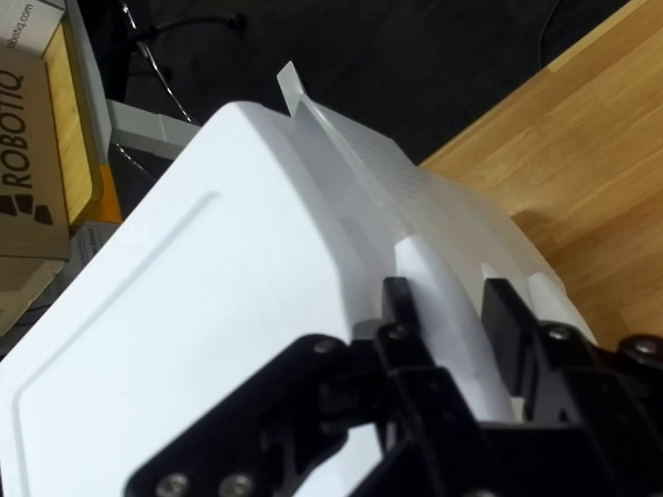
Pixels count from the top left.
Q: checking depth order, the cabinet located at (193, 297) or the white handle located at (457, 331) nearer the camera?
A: white handle
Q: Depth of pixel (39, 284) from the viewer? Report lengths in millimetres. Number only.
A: 919
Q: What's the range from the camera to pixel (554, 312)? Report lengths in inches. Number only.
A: 10.3
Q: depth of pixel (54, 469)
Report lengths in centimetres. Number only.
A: 32.7
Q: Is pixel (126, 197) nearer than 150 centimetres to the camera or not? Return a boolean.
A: false
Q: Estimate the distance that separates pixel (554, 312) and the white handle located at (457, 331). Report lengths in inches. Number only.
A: 5.2
